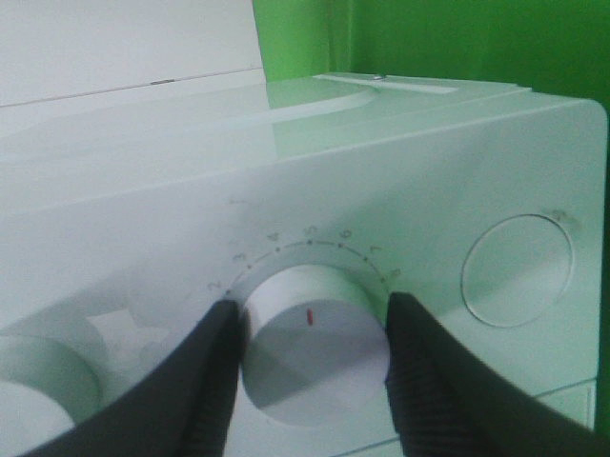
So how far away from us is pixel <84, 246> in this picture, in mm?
108 mm
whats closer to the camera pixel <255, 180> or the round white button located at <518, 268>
Pixel <255, 180>
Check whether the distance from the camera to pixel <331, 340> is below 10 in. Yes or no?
Yes
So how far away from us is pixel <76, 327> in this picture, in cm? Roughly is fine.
11 cm
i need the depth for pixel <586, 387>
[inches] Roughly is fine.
6 in
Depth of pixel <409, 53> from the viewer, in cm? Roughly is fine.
26 cm
